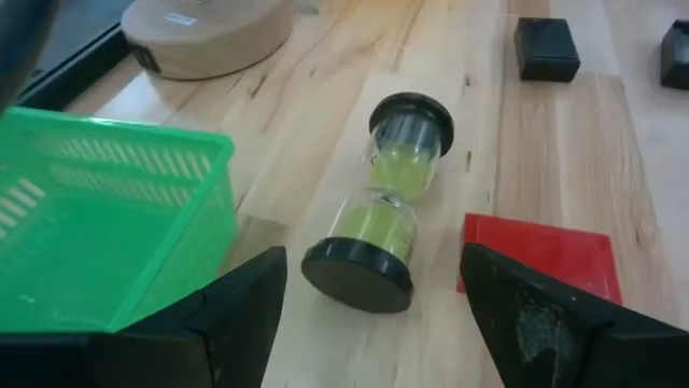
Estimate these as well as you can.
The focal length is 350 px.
is the gripper right of the green bin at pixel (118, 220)
Yes.
Sideways, where's the red block compared to the fingertips? Answer in inches. A rough figure will do. Reply in plain English.
Measured left/right from the fingertips, the red block sits 3 inches right.
Guess how far the black end cap at pixel (355, 271) is from the lens. Answer in inches. A rough figure will do. Reply in plain English.
Measured from the camera, the black end cap at pixel (355, 271) is 5 inches away.
